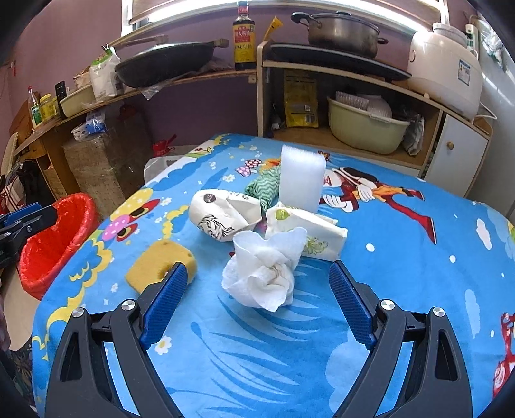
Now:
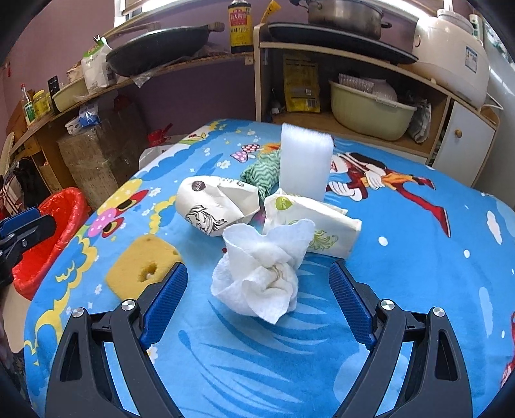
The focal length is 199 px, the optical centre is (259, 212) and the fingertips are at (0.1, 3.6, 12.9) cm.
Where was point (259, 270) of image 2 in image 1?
[261, 269]
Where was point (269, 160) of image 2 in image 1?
[270, 176]
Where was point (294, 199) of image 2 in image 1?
[292, 211]
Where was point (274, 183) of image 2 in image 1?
[274, 196]
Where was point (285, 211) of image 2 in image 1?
[283, 221]
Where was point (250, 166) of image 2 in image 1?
[253, 180]
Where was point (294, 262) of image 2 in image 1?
[290, 264]
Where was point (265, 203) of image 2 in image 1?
[266, 214]
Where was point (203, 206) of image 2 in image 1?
[214, 215]
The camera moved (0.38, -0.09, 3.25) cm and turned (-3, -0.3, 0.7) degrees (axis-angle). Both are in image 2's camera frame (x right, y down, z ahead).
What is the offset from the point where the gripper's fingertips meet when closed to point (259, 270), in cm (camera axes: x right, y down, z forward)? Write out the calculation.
Same point in image 1: (261, 269)
Lens distortion: small
Corrected for the turn = (261, 269) rotated by (3, 0.3, -0.7) degrees = (263, 258)
Parallax in y = 258 − 270 = -12 px
Pixels from centre = 258 − 212 = 46 px
Depth = (focal length × move down − pixels from centre × move ahead) / parallax = (199 × (-0.09) − 46 × 3.25) / (-12) = (-17.91 − 149.5) / (-12) = -167.41 / (-12) = 14.0 cm
Right of the camera = (x − centre x) × depth / focal length = (259 − 259) × 14.0 / 199 = 0.0 cm
Down from the camera = (y − centre y) × depth / focal length = (270 − 212) × 14.0 / 199 = 4.1 cm
Offset = (right, down, depth) − fingertips = (0.0, 4.1, 14.0) − (0.1, 3.6, 12.9) = (-0.1, 0.5, 1.1) cm
Between the fingers? maybe
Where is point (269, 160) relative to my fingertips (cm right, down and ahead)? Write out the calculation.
Same point in image 1: (270, 176)
Lens distortion: small
Corrected for the turn = (270, 176) rotated by (3, 0.3, -0.7) degrees = (271, 165)
Parallax in y = 165 − 160 = 5 px, too small to triangulate
Estimated depth ≈ 24.0 cm
Right of the camera ≈ 1.3 cm
Down from the camera ≈ -6.4 cm
Offset = (right, down, depth) − fingertips = (1.3, -6.4, 24.0) − (0.1, 3.6, 12.9) = (1.2, -10.0, 11.1) cm
Between the fingers? no
